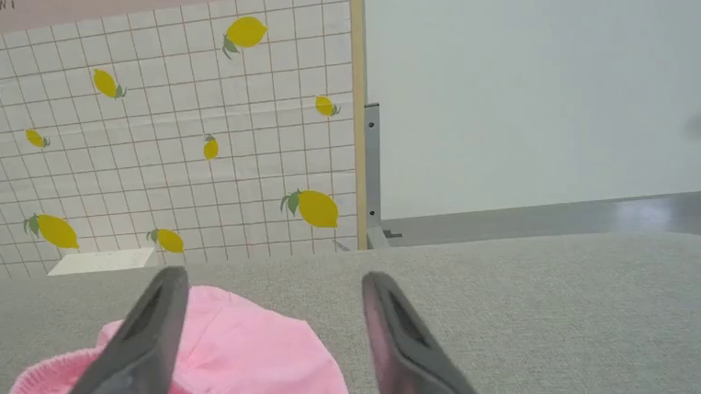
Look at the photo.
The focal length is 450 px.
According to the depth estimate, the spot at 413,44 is 104 centimeters from the camera.
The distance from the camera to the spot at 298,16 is 83 centimeters.
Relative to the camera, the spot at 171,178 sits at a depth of 91 centimeters.
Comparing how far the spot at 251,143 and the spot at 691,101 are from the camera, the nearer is the spot at 251,143.
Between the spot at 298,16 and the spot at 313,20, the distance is 3 centimeters.
